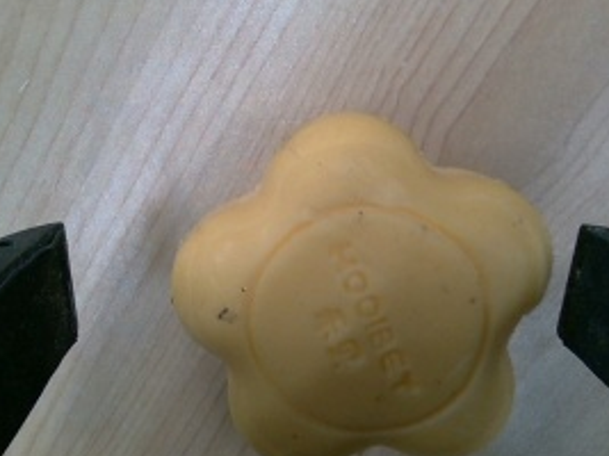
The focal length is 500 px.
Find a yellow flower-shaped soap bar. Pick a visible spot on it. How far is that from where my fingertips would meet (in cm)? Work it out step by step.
Where the fingertips would meet: pixel (308, 241), depth ≈ 11.2 cm
Yellow flower-shaped soap bar: pixel (359, 279), depth ≈ 7.9 cm
Forward = object depth - fingertip depth = 7.9 - 11.2 = -3.3 cm
Right of the fingertips ≈ 0.5 cm
Down from the fingertips ≈ 0.5 cm
Straight-line distance = sqrt(forward^2 + right^2 + down^2) = sqrt((-3.3)^2 + 0.5^2 + 0.5^2) = 3.4 cm
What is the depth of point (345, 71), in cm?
10.7
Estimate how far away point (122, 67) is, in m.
0.111
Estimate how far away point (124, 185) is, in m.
0.115
